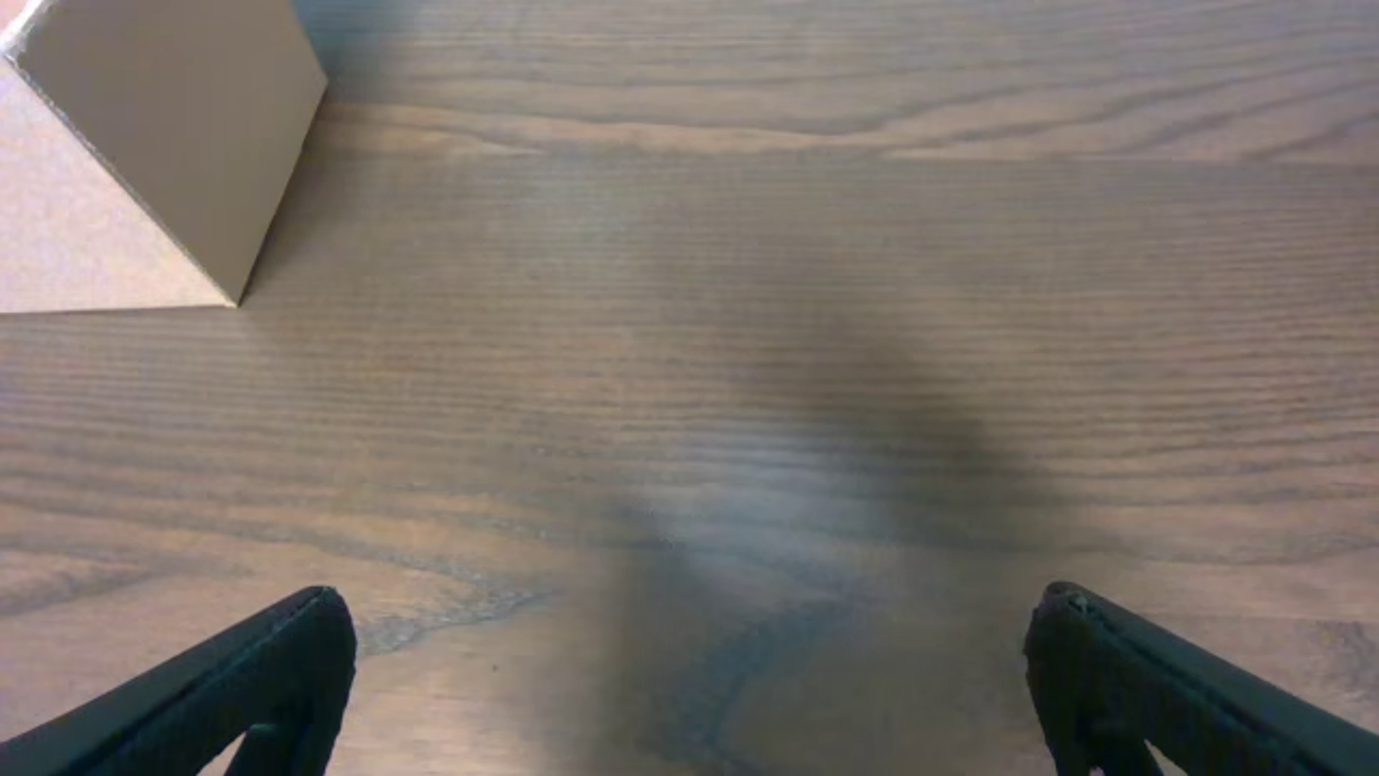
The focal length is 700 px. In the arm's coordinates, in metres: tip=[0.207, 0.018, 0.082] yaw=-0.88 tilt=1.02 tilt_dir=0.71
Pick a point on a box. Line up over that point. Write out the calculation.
Box: at (160, 89)
Spot straight below the gripper: (697, 736)
Gap right in the image ≈ -0.162 m
Gap up in the image ≈ 0.169 m
Image right, in the arm's axes = (cos(yaw), sin(yaw)) = (cos(-0.88), sin(-0.88)) = (0.637, -0.771)
Image up, in the arm's axes = (-sin(yaw), cos(yaw)) = (0.771, 0.637)
Move = gap right × image right + gap up × image up = -0.162 × (0.637, -0.771) + 0.169 × (0.771, 0.637) = (0.027, 0.233) m
Target = tip + move = (0.207, 0.018) + (0.027, 0.233) = (0.234, 0.251) m
Distance to move = √(0.027² + 0.233²) = 0.235 m
Already lined up (within 0.02 m)? 0.235 ≥ 0.02, so no
